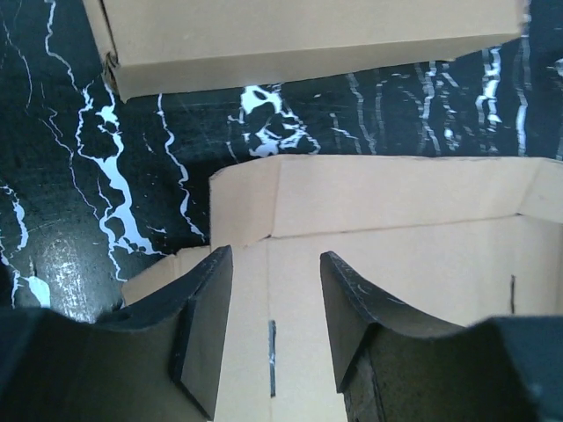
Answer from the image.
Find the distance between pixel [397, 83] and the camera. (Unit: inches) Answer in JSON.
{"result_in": 10.5}
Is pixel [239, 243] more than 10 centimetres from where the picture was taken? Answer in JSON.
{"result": true}
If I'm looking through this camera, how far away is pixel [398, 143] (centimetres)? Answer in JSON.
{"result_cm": 27.3}
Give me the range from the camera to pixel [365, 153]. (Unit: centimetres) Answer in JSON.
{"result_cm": 25.8}
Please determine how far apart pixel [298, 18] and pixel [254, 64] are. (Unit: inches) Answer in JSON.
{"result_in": 1.2}
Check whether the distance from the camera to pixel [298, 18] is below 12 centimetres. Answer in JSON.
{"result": false}
